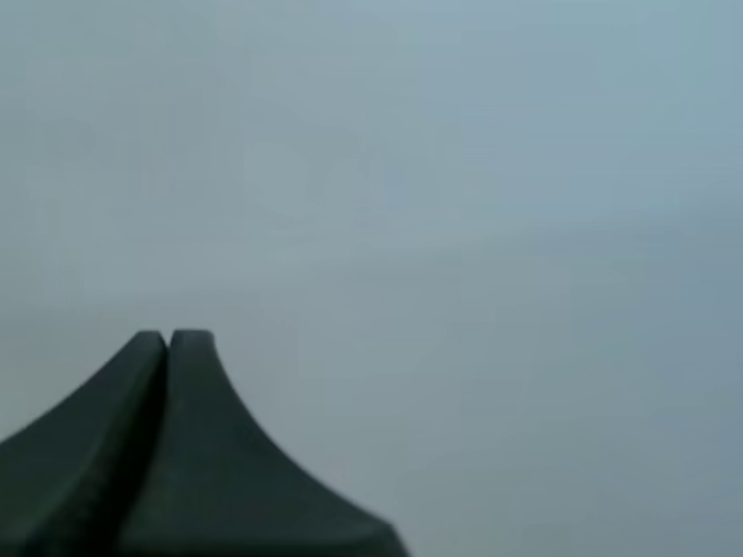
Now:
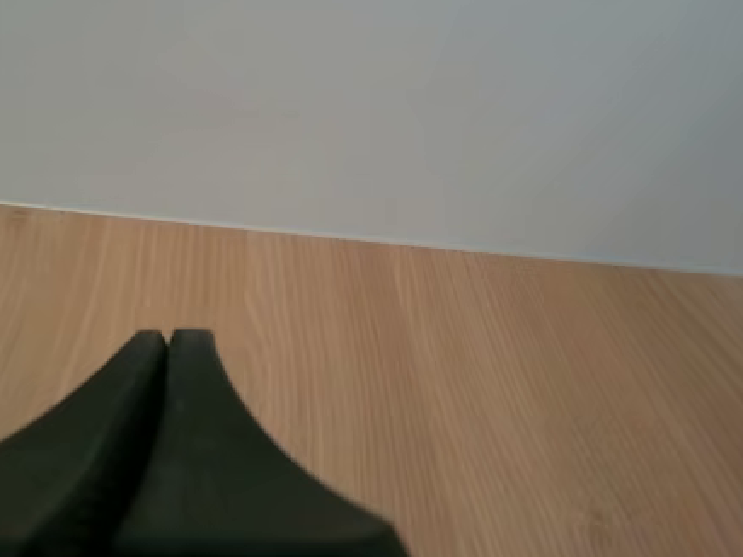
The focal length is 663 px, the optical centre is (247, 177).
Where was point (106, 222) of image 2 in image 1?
out of view
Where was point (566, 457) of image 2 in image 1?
out of view
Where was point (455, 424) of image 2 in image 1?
out of view
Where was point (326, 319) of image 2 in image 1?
out of view
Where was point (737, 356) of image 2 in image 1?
out of view
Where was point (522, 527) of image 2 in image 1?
out of view
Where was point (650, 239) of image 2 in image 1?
out of view
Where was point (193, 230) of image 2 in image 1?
out of view
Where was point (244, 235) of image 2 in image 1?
out of view
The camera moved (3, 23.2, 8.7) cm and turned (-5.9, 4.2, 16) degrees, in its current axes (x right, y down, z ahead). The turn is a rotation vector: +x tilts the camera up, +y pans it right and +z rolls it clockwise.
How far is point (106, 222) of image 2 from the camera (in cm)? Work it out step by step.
Match in image 1: out of view, so can't triangulate
Depth ≈ 37.8 cm
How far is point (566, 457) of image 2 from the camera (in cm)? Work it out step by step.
Match in image 1: out of view, so can't triangulate
Depth ≈ 28.3 cm
